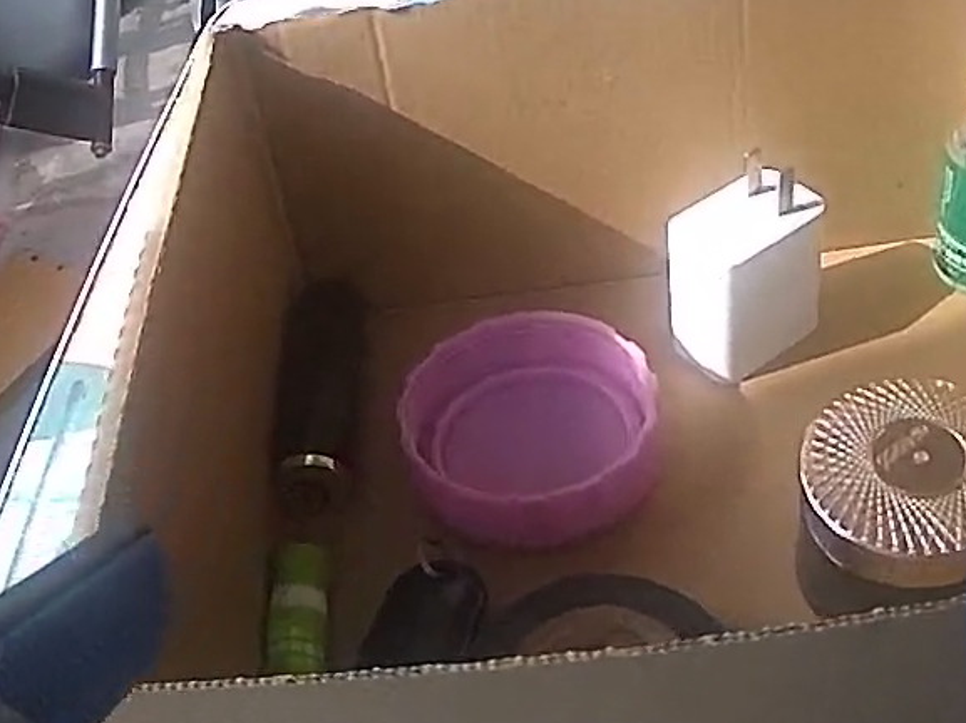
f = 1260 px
**Question:** After trading the spots of the white plug adapter at (742, 275) and the pink plastic lid at (529, 434), which way would the white plug adapter at (742, 275) have moved in the picture, left or right?
**Answer:** left

**Question:** Sweeping your gaze up the frame from its lower edge, which would you notice first, the pink plastic lid at (529, 434) or the white plug adapter at (742, 275)?
**Answer:** the pink plastic lid

**Question:** Splitting the photo down the middle, which half would be safe to throw away if the white plug adapter at (742, 275) is needed, left or right?
**Answer:** left

